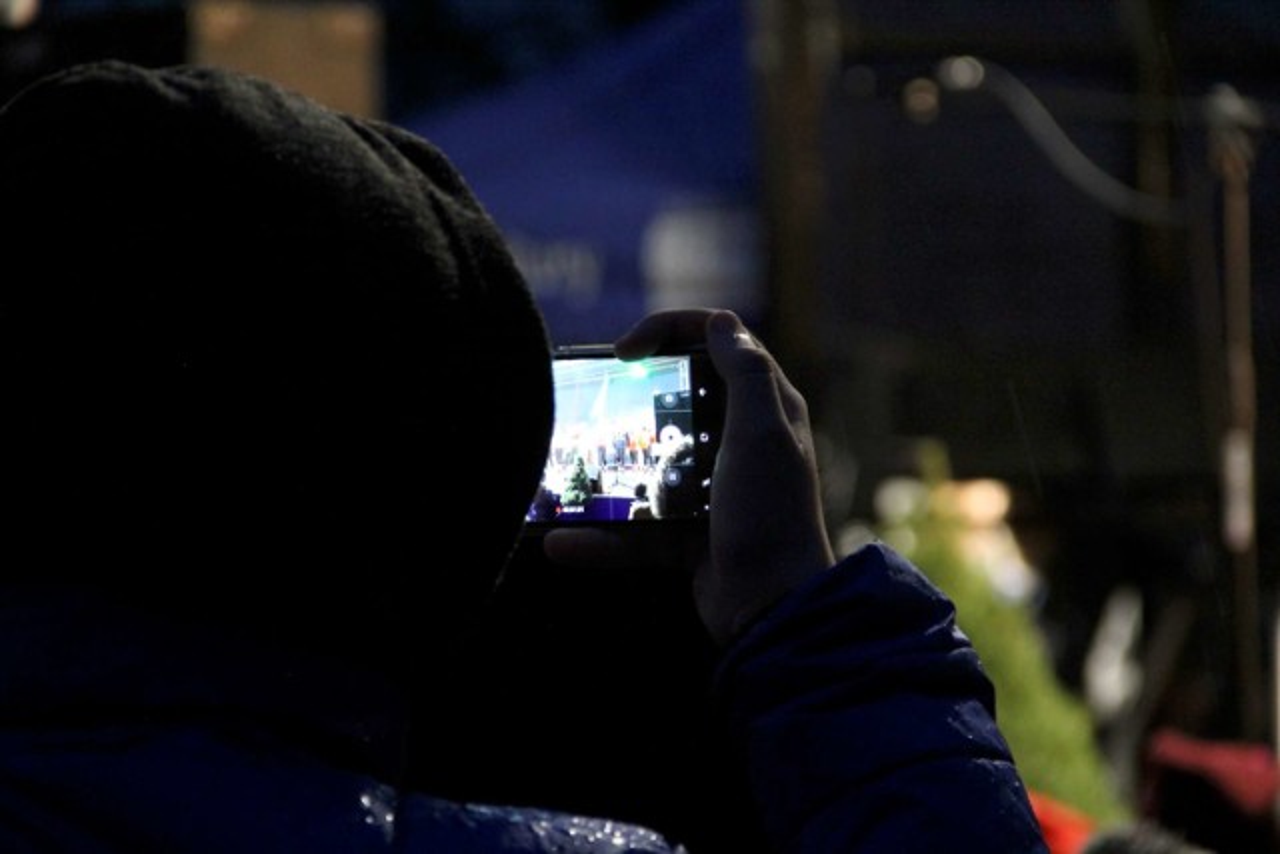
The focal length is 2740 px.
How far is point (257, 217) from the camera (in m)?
0.921
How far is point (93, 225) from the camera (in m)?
0.915
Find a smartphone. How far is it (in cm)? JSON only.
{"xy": [631, 439], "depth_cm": 114.5}
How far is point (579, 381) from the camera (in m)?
1.141
